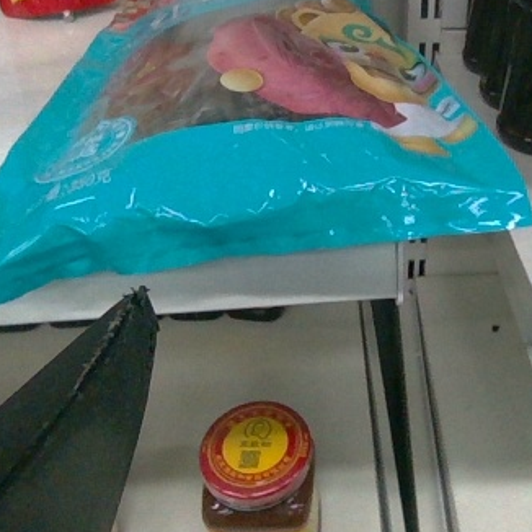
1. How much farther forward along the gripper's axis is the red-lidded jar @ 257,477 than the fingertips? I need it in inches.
~6.9 inches
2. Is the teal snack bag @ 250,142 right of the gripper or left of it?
left
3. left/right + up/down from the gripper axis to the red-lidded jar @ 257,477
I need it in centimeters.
7.0 centimeters to the left, 29.0 centimeters down
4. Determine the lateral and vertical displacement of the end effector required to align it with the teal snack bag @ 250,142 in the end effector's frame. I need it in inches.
2.0 inches to the left, 1.9 inches down
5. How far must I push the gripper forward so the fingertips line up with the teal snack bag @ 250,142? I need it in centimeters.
~15.2 centimeters
